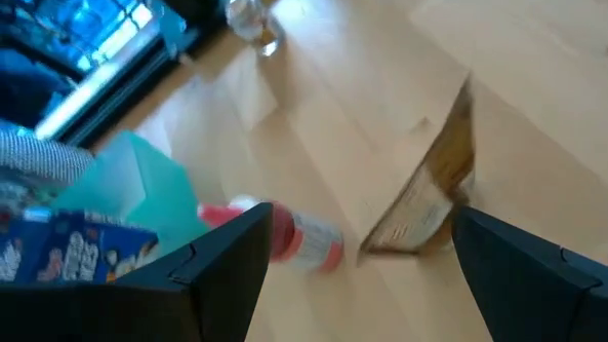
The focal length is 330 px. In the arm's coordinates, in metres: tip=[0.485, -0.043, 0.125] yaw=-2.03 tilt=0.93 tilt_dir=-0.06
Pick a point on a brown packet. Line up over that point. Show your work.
Brown packet: at (411, 232)
Where the gripper would land: (441, 272)
Gap right in the picture: about 0.000 m
Gap up in the picture: about 0.010 m
Picture right, in the arm's axes = (cos(yaw), sin(yaw)) = (cos(-2.03), sin(-2.03)) = (-0.443, -0.896)
Picture up, in the arm's axes = (-sin(yaw), cos(yaw)) = (0.896, -0.443)
Move = gap right * picture right + gap up * picture up = 0.000 * (-0.443, -0.896) + 0.010 * (0.896, -0.443) = (0.009, -0.004) m
New position = tip + move = (0.485, -0.043) + (0.009, -0.004) = (0.494, -0.047) m
Length of the move = sqrt(0.009^2 + (-0.004)^2) = 0.010 m
Lined up to begin with (within 0.02 m)? 0.010 < 0.02, so yes
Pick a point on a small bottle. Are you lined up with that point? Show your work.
Small bottle: at (253, 24)
Where the gripper would land: (441, 272)
Gap right in the picture: about -0.140 m
Gap up in the picture: about 0.249 m
Picture right, in the arm's axes = (cos(yaw), sin(yaw)) = (cos(-2.03), sin(-2.03)) = (-0.443, -0.896)
Picture up, in the arm's axes = (-sin(yaw), cos(yaw)) = (0.896, -0.443)
Move = gap right * picture right + gap up * picture up = -0.140 * (-0.443, -0.896) + 0.249 * (0.896, -0.443) = (0.285, 0.015) m
New position = tip + move = (0.485, -0.043) + (0.285, 0.015) = (0.770, -0.028) m
Length of the move = sqrt(0.285^2 + 0.015^2) = 0.285 m
Lined up (within 0.02 m)? 0.285 >= 0.02, so no
